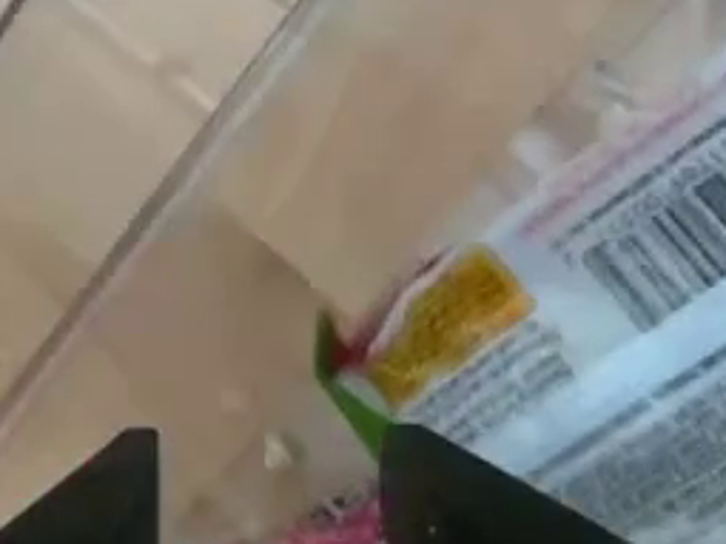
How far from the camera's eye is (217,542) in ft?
0.666

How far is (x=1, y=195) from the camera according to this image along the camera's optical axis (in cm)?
22.8

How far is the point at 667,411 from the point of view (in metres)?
0.153

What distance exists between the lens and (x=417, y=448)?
10.0 centimetres

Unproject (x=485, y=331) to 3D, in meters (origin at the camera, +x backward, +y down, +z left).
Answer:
(-0.165, 0.010, -0.020)

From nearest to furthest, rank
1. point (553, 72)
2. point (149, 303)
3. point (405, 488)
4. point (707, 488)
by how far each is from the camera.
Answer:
point (405, 488) < point (707, 488) < point (553, 72) < point (149, 303)

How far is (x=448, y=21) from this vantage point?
192mm

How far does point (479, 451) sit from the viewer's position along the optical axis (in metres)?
0.165

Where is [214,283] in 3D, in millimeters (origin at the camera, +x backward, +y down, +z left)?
(-207, 3, 34)

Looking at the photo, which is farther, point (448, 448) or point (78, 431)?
point (78, 431)

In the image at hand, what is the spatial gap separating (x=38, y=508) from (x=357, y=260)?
12.5cm

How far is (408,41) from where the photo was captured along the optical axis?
0.639ft

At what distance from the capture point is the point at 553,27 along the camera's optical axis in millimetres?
186

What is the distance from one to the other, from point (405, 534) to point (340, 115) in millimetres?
118

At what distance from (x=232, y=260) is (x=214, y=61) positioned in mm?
46

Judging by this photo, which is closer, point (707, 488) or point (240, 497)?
point (707, 488)

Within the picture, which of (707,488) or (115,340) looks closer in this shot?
(707,488)

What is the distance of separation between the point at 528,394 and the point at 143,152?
10.6cm

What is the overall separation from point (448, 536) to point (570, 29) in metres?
0.124

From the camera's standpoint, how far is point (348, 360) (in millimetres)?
187

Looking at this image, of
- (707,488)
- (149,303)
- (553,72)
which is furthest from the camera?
(149,303)

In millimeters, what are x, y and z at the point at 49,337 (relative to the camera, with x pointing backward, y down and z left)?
(-220, 16, 78)

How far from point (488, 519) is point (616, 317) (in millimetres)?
83
